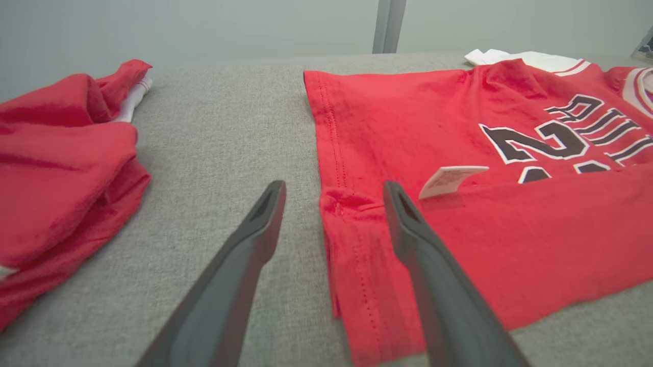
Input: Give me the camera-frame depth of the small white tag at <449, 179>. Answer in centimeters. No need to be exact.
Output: 15
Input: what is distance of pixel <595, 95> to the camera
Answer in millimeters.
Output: 242
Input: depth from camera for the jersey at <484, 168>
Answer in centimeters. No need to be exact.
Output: 15
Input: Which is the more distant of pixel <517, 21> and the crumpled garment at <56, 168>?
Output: pixel <517, 21>
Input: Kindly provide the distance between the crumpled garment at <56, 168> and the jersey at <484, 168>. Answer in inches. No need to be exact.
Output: 9
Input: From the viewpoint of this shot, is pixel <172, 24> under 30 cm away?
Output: No.
